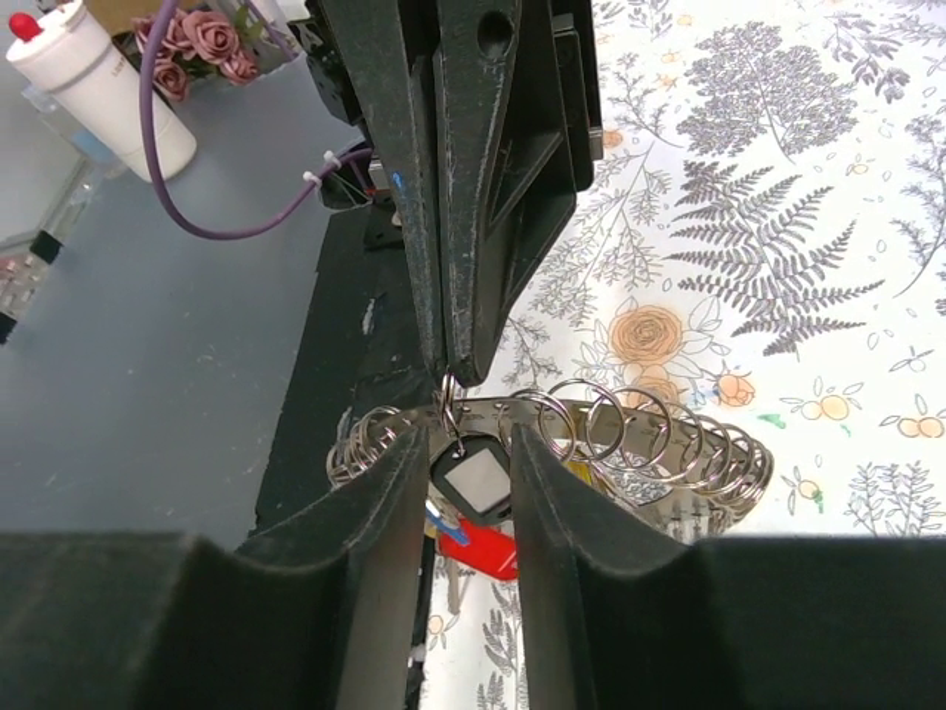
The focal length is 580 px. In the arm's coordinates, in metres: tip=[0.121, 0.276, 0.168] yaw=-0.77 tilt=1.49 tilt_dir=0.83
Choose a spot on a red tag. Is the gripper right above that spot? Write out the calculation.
Red tag: at (488, 552)
Where the gripper would land: (583, 584)
Error right in the picture ≈ -0.037 m
Error up in the picture ≈ 0.011 m
Picture right, in the arm's axes = (cos(yaw), sin(yaw)) = (cos(-0.77), sin(-0.77)) = (0.718, -0.696)
Picture up, in the arm's axes = (-sin(yaw), cos(yaw)) = (0.696, 0.718)
Move = error right × picture right + error up × picture up = -0.037 × (0.718, -0.696) + 0.011 × (0.696, 0.718) = (-0.019, 0.034) m
New position = tip + move = (0.121, 0.276) + (-0.019, 0.034) = (0.102, 0.310) m
Distance to move = √((-0.019)² + 0.034²) = 0.039 m
Lined up (within 0.02 m)? 0.039 ≥ 0.02, so no
